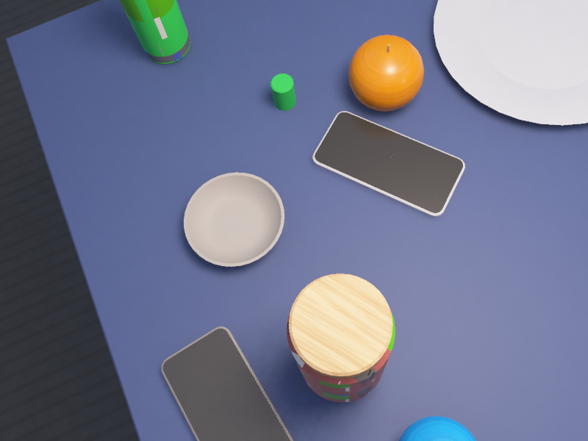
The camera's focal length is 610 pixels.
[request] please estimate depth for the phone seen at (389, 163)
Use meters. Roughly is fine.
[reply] Close to 0.60m.
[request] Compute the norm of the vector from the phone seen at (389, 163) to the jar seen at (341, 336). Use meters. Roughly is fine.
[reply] roughly 0.25m
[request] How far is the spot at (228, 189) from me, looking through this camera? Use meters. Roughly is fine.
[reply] I'd estimate 0.60m.
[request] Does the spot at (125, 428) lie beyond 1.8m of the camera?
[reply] no
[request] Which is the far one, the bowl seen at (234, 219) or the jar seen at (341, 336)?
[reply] The bowl is further away.
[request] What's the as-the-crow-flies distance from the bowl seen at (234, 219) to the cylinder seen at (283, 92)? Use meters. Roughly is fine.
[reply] That's roughly 0.14m.
